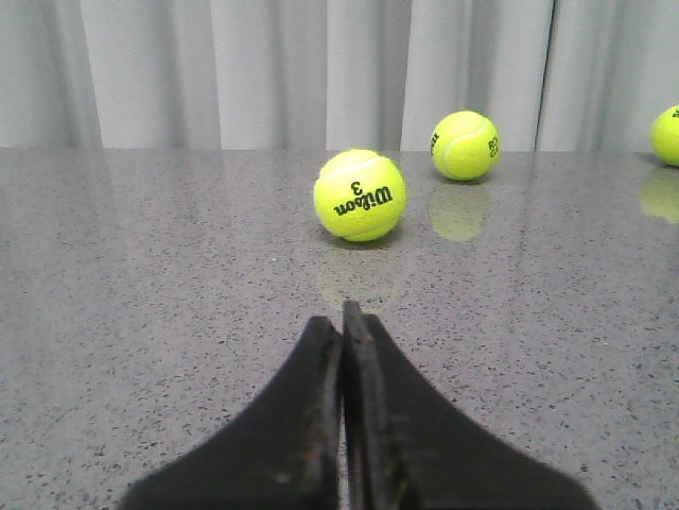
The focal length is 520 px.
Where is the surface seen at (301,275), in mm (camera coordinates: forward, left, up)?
(343, 26, -29)

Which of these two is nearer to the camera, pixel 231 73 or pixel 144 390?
pixel 144 390

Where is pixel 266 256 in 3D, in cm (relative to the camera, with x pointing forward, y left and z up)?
(37.2, 5.3, -1.8)

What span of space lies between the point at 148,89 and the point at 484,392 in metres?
0.555

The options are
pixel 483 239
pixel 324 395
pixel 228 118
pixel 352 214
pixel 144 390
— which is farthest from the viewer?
pixel 228 118

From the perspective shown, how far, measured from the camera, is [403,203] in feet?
1.233

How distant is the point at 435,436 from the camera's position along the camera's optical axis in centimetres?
7.1

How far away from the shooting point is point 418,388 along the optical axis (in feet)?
0.282

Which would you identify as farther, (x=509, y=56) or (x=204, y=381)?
(x=509, y=56)

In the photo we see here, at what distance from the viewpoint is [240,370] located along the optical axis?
0.253 m

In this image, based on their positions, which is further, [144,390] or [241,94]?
[241,94]

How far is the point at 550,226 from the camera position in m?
0.412

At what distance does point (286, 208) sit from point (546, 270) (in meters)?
0.222

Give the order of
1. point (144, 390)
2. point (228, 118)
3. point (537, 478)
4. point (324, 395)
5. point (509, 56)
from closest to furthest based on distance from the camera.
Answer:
point (537, 478) < point (324, 395) < point (144, 390) < point (509, 56) < point (228, 118)

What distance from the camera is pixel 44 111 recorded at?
65.6 cm

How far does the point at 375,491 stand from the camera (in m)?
0.075

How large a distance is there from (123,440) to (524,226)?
32.0cm

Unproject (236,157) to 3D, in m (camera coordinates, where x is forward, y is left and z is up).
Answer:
(0.631, 0.127, 0.089)

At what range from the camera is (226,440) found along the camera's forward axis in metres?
0.069

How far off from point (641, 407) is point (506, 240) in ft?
0.584

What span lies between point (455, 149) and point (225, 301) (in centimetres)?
28.0

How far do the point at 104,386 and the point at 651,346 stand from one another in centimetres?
26.8

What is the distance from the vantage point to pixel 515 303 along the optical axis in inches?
12.05
